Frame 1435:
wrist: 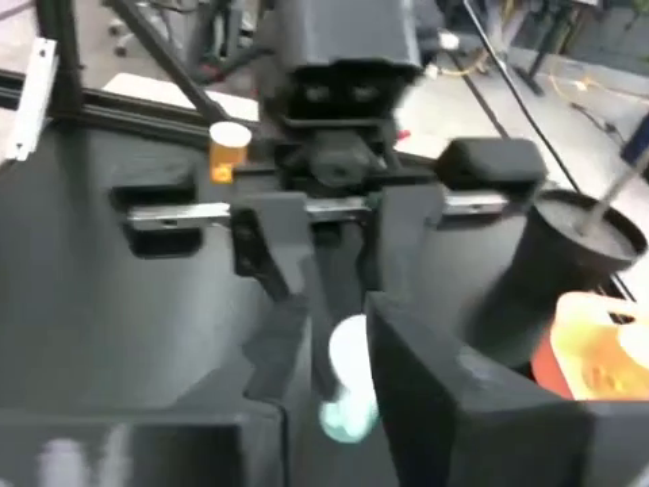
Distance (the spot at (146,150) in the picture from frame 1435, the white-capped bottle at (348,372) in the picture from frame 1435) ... 51 cm
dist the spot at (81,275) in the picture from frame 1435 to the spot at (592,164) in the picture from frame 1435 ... 326 cm
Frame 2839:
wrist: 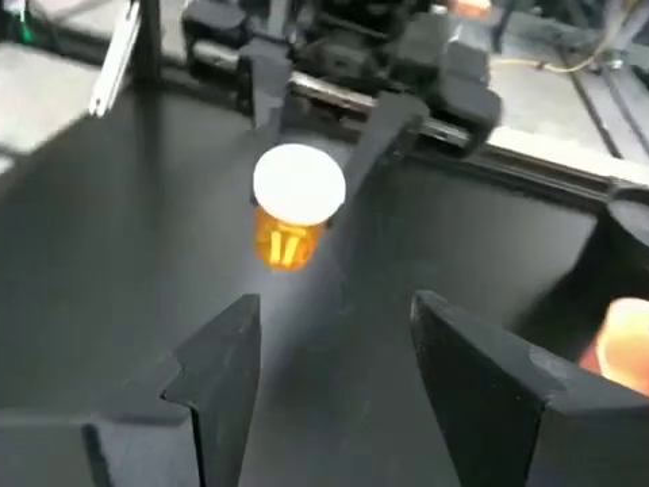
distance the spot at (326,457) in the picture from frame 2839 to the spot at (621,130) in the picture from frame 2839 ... 329 cm
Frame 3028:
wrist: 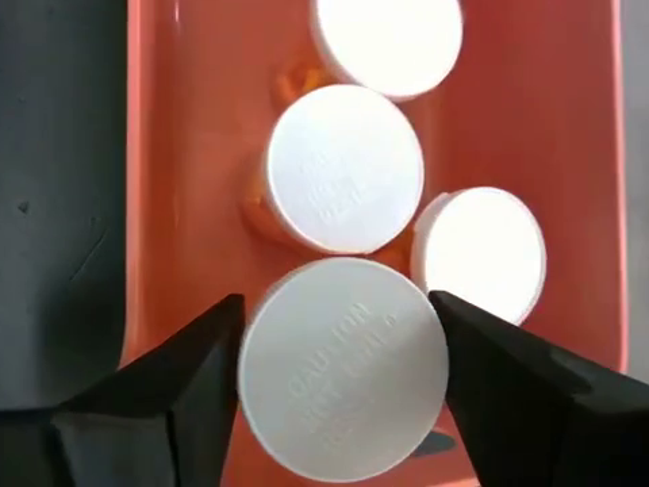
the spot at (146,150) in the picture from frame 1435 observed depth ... 56 cm
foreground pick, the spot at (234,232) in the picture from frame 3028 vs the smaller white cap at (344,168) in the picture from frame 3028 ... the smaller white cap at (344,168) in the picture from frame 3028
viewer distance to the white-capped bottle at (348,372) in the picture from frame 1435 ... 14 cm
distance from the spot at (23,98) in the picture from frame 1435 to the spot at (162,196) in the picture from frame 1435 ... 47 cm
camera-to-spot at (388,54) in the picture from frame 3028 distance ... 13 cm
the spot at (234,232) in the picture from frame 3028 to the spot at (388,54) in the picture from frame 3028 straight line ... 9 cm
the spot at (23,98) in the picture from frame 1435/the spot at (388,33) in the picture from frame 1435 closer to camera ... the spot at (388,33) in the picture from frame 1435
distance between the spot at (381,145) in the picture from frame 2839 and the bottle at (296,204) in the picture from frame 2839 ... 6 cm
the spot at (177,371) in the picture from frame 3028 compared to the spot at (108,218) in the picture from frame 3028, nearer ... the spot at (177,371) in the picture from frame 3028
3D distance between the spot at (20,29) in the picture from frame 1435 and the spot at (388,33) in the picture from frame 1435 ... 333 cm
